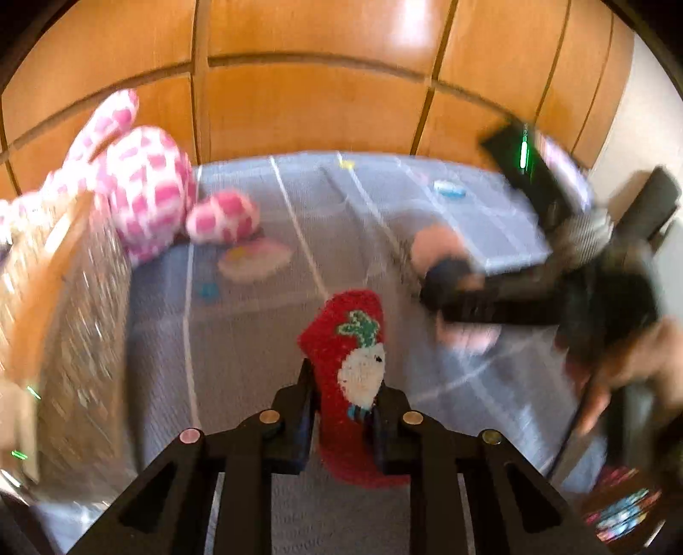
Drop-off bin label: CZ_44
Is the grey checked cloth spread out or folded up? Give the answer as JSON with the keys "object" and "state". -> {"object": "grey checked cloth", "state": "spread out"}
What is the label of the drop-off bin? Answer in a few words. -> CZ_44
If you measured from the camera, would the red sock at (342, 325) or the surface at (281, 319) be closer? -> The red sock at (342, 325)
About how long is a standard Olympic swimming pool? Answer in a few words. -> 50 metres
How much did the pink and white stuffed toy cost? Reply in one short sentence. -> The photo doesn't show what the toy cost, so I can't tell.
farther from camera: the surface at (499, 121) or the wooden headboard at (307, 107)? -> The surface at (499, 121)
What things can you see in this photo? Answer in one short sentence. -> There is a red sock, a pink and white stuffed toy, a grey checked cloth, wooden panels, black gripper jaws and another black device held by a hand.
